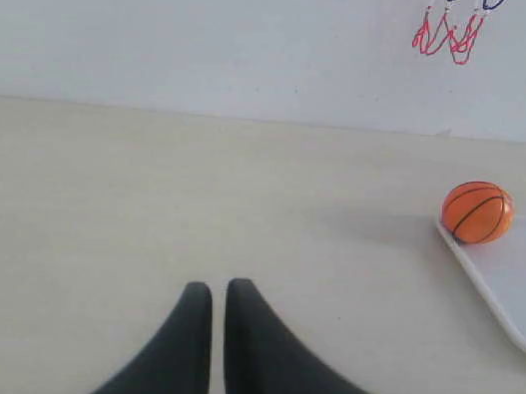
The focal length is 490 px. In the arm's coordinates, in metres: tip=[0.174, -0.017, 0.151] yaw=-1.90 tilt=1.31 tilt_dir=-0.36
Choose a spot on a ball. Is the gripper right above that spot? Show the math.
Ball: at (477, 212)
Spot straight below the gripper: below the picture
Error right in the picture ≈ 0.252 m
Error up in the picture ≈ 0.283 m
Picture right, in the arm's axes = (cos(yaw), sin(yaw)) = (cos(-1.90), sin(-1.90)) = (-0.323, -0.946)
Picture up, in the arm's axes = (-sin(yaw), cos(yaw)) = (0.946, -0.323)
Move = error right × picture right + error up × picture up = 0.252 × (-0.323, -0.946) + 0.283 × (0.946, -0.323) = (0.186, -0.330) m
Goal = tip + move = (0.174, -0.017) + (0.186, -0.330) = (0.360, -0.347) m
Length of the move = √(0.186² + (-0.330)²) = 0.379 m
Lined up (within 0.02 m)? 0.379 ≥ 0.02, so no
